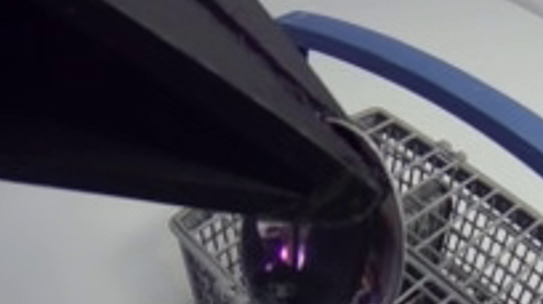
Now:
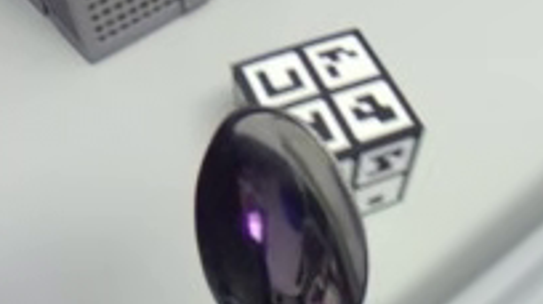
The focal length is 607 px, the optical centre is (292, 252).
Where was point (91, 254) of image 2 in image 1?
out of view
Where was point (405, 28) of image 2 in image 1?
out of view
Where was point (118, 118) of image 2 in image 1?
out of view
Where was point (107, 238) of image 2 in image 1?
out of view
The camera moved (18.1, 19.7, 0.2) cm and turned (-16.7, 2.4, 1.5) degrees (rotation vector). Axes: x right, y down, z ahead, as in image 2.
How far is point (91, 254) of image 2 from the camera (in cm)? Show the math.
In image 1: out of view, so can't triangulate
Estimated depth ≈ 27.4 cm
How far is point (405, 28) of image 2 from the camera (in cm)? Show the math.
In image 1: out of view, so can't triangulate
Estimated depth ≈ 33.4 cm
